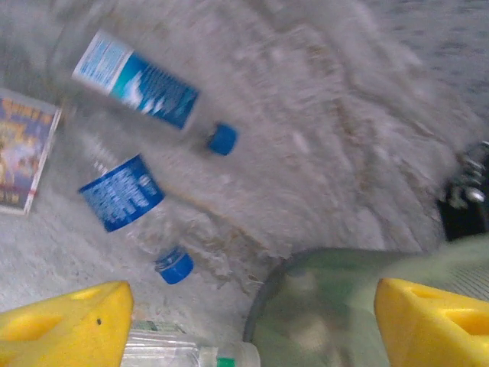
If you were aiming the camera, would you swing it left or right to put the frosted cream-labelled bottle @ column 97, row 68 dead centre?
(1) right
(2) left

(2)

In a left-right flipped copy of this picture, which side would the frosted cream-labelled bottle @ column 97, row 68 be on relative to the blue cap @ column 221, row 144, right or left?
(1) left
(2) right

(2)

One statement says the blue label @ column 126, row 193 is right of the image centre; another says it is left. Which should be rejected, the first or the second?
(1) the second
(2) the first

(2)

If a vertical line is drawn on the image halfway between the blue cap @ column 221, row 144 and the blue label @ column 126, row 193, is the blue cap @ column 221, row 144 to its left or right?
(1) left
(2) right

(2)

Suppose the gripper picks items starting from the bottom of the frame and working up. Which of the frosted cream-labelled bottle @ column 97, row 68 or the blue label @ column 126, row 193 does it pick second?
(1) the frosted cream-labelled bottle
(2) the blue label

(1)

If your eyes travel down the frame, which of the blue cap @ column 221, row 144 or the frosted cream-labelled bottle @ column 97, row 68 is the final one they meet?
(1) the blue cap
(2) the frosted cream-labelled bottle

(1)

